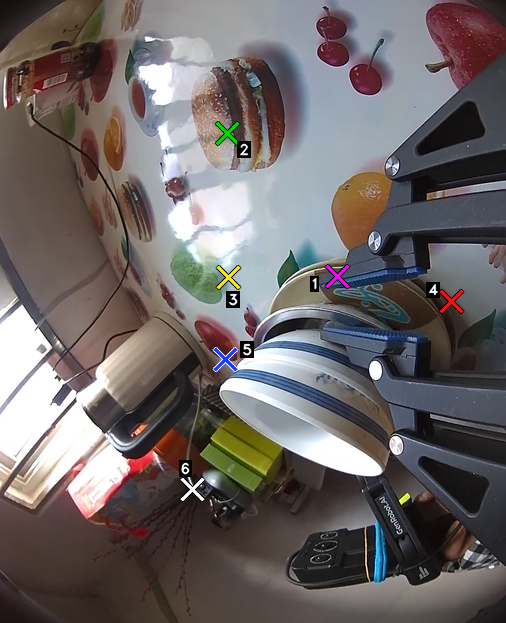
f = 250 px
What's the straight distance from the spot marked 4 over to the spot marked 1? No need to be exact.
0.10 metres
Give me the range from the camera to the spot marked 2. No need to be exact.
0.15 metres
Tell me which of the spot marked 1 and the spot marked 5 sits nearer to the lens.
the spot marked 1
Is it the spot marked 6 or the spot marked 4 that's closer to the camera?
the spot marked 4
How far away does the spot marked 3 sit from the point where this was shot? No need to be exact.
0.26 metres
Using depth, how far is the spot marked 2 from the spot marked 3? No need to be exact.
0.15 metres
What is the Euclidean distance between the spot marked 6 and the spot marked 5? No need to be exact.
0.68 metres
